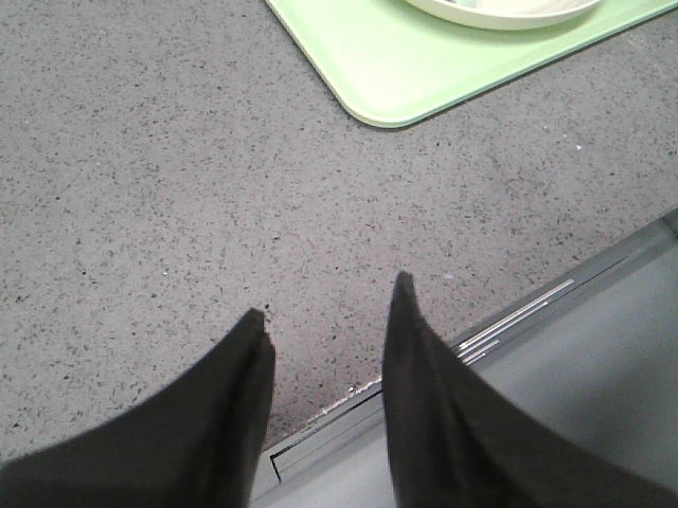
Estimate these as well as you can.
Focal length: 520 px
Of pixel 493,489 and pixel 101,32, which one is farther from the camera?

My answer is pixel 101,32.

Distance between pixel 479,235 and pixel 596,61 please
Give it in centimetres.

The distance is about 18.5cm.

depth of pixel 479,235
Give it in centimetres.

Maybe 31.1cm.

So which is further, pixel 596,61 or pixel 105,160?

Pixel 596,61 is the farther one.

